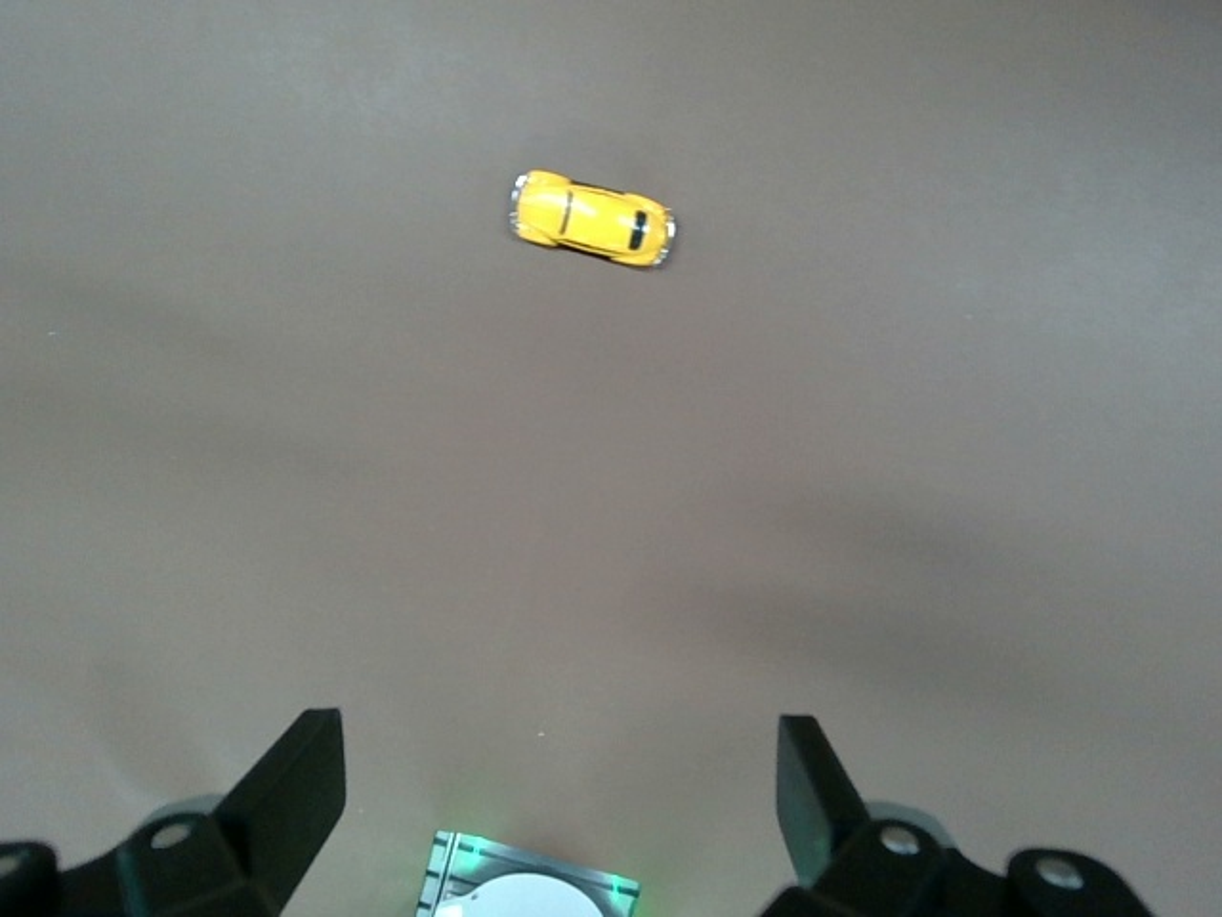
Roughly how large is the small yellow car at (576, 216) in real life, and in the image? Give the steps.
True size ≈ 11.5 cm
Opposite edges: (511, 199), (672, 241)
Apparent size = sqrt((672 - 511)^2 + (241 - 199)^2) = 166 px
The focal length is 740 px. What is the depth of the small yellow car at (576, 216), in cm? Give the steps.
Depth = focal length * true size / apparent size = 740 * 11.5 / 166 = 51.3 cm
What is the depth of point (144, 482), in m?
0.604
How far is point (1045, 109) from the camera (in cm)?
48.6
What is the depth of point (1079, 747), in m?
0.610
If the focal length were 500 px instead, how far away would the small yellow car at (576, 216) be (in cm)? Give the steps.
Depth = focal length * true size / apparent size = 500 * 11.5 / 166 = 34.6 cm
